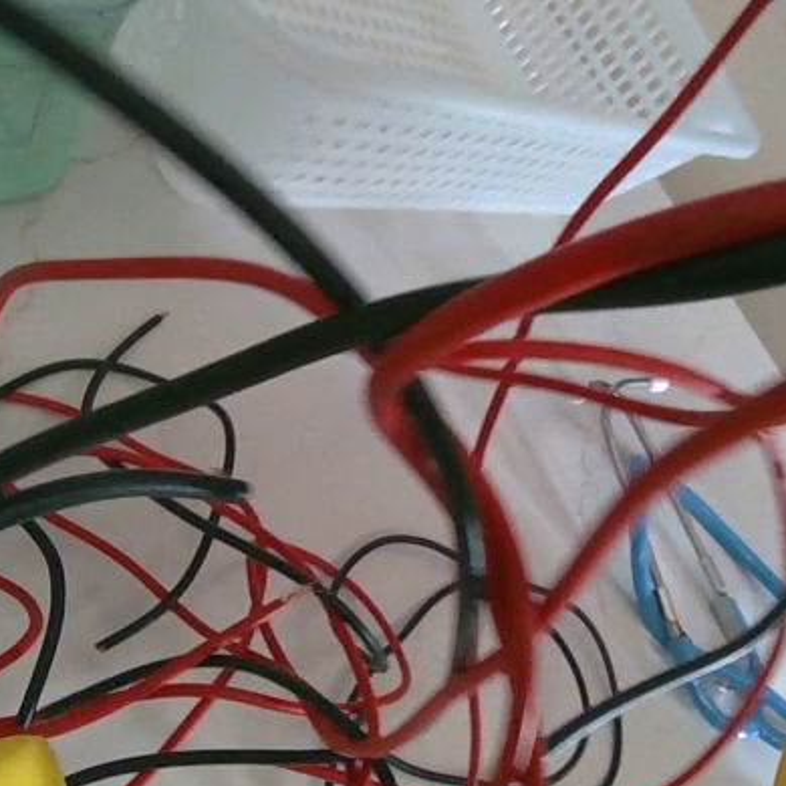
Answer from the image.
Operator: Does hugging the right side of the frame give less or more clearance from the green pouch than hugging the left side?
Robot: more
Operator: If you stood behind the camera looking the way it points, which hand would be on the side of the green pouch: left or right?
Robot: left
